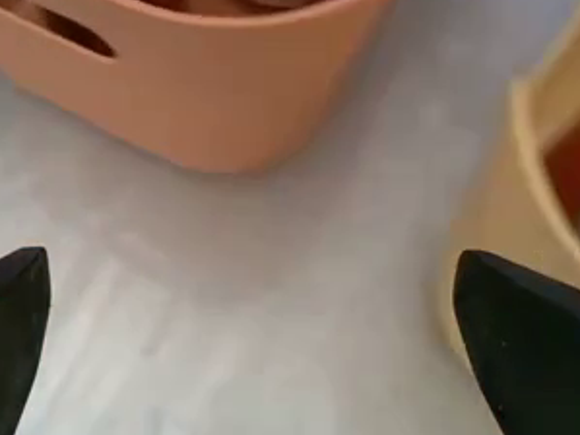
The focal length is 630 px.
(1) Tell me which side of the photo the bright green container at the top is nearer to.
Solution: The container at the top is orange, not green, and it is nearer to the left side.
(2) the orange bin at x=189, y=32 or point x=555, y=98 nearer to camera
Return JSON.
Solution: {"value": "orange bin at x=189, y=32"}
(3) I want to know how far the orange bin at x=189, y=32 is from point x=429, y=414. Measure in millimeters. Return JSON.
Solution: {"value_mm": 159}
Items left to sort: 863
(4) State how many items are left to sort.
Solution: 863 items
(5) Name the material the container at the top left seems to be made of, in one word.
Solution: Plastic
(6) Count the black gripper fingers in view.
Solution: There are two black gripper fingers in view.
